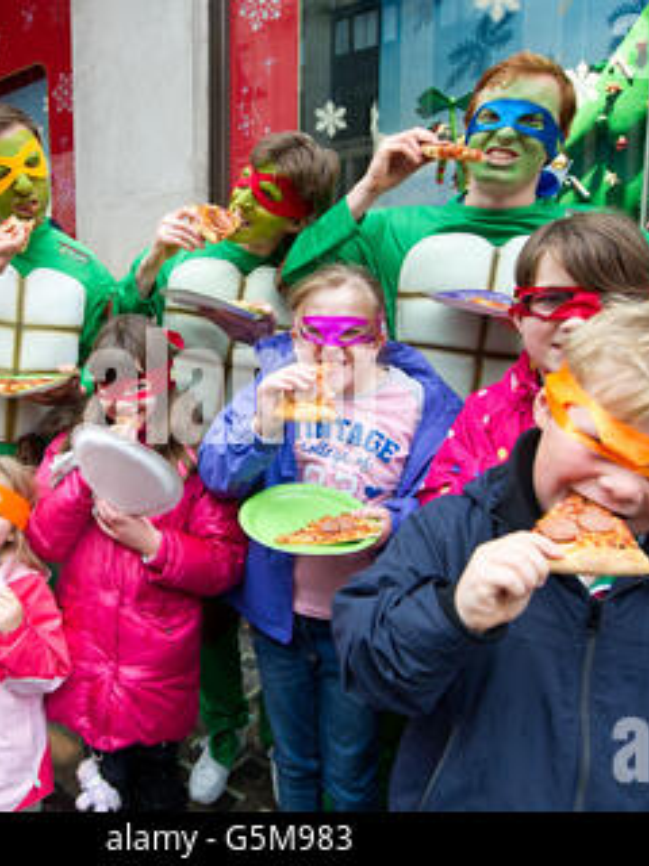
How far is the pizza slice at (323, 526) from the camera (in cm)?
171.6
